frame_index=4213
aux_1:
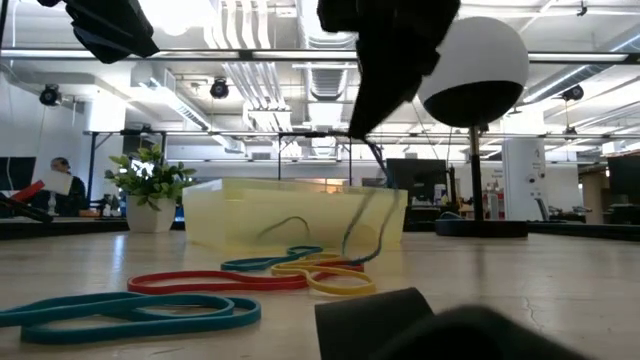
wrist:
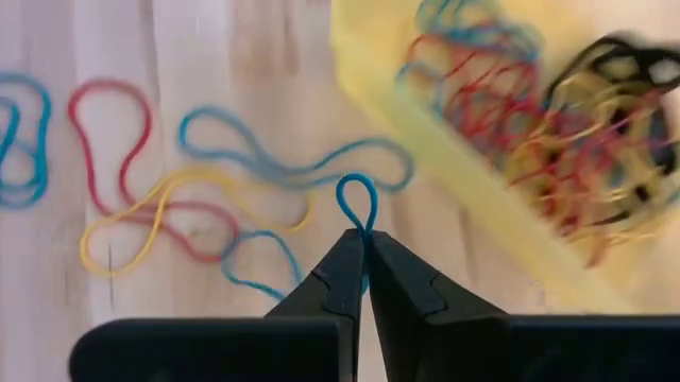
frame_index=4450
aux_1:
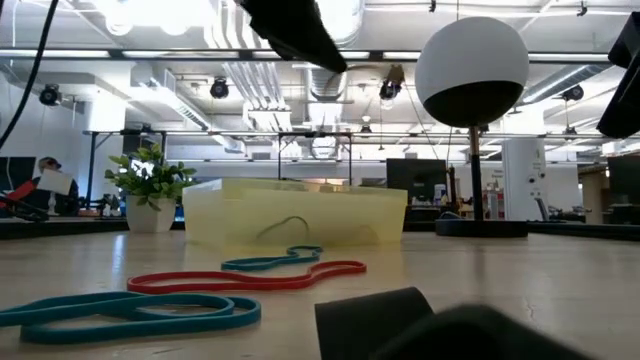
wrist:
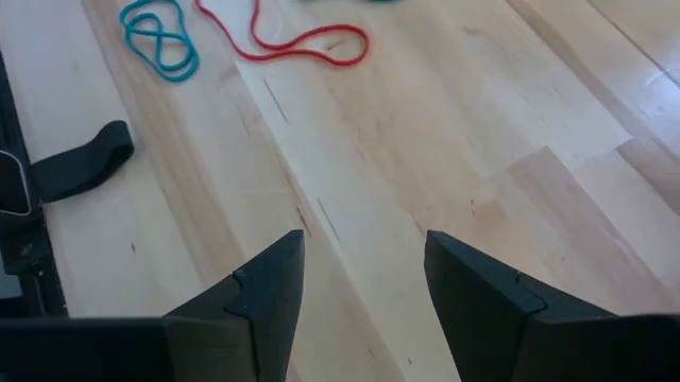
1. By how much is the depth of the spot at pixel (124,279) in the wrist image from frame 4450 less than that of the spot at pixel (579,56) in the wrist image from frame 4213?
5.4 centimeters
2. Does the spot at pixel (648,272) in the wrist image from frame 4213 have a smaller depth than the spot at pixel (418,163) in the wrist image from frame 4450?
nope
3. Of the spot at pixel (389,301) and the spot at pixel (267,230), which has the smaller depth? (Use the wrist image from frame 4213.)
the spot at pixel (389,301)
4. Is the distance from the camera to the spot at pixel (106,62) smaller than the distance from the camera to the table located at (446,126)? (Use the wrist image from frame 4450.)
nope
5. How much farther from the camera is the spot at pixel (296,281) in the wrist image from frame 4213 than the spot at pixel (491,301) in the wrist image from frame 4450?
13.3 centimeters
